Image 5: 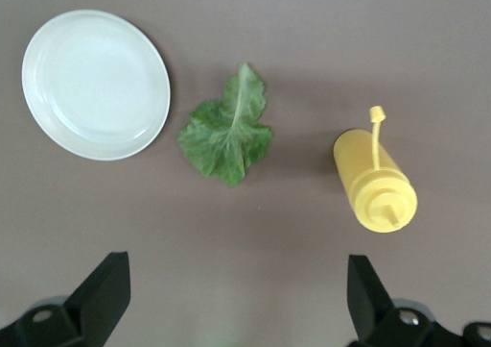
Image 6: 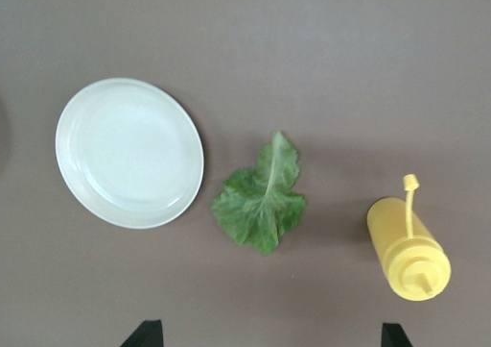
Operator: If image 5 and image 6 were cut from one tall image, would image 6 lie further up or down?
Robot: up
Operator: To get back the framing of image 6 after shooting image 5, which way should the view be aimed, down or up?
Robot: up
